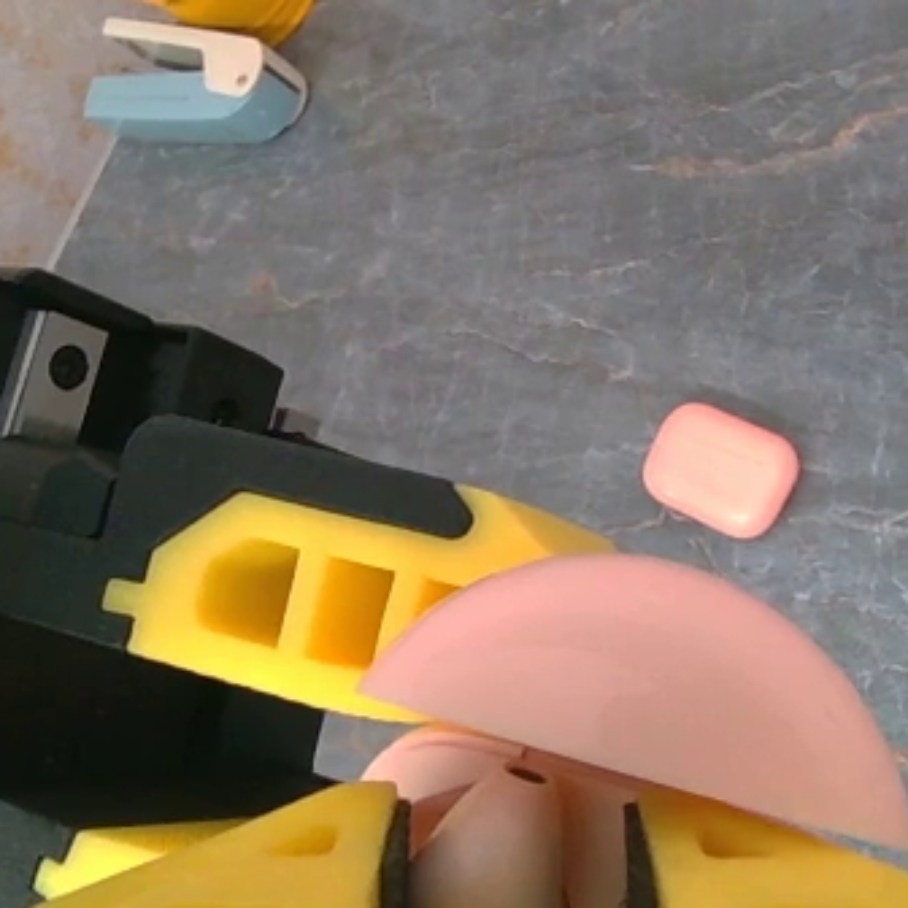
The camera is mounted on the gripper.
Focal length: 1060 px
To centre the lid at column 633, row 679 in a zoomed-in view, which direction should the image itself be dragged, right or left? left
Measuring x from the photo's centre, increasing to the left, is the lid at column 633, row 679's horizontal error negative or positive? negative
